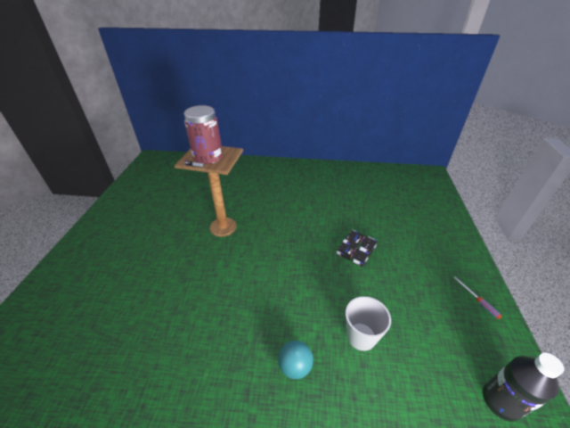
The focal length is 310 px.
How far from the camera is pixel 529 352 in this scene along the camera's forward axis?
2.044 ft

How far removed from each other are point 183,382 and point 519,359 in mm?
587

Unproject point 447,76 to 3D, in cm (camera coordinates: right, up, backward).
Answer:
(50.7, 42.9, -95.2)

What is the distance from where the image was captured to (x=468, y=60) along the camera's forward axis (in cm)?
91.7

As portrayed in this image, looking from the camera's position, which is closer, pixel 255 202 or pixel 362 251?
pixel 362 251

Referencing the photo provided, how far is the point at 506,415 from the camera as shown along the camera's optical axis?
525 mm

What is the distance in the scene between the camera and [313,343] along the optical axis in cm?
63.9

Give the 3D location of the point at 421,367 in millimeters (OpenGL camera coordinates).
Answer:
(269, -303, -602)

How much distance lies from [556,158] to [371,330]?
1.565 m

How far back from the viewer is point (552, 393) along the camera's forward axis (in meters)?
0.460

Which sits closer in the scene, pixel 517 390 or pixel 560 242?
pixel 517 390

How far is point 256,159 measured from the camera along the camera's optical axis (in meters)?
1.197

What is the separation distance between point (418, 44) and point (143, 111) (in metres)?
0.964

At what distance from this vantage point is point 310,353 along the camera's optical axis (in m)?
0.572

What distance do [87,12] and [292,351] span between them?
2.431 m

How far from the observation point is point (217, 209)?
2.765ft

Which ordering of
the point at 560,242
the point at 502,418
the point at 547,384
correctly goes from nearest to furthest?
the point at 547,384
the point at 502,418
the point at 560,242
